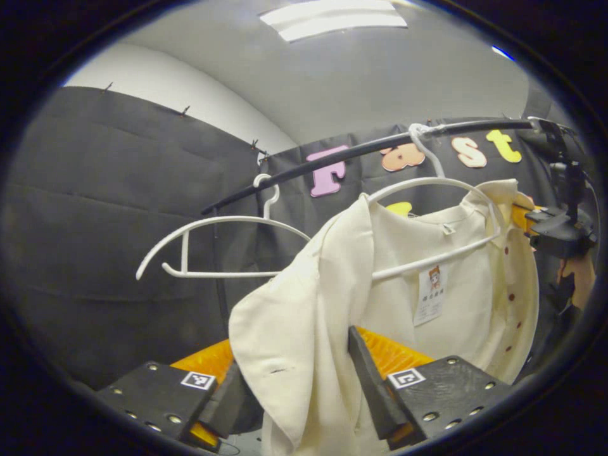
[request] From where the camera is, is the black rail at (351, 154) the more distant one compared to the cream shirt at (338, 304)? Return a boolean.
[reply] true
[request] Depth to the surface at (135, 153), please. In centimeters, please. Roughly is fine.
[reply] approx. 59 cm
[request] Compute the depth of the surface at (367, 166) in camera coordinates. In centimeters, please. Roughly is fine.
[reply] approx. 102 cm
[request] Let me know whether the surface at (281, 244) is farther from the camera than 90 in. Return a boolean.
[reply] false
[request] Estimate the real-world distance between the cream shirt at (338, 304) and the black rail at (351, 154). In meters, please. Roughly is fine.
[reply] approx. 0.24 m
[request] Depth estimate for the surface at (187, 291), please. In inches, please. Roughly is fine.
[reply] approx. 27 in
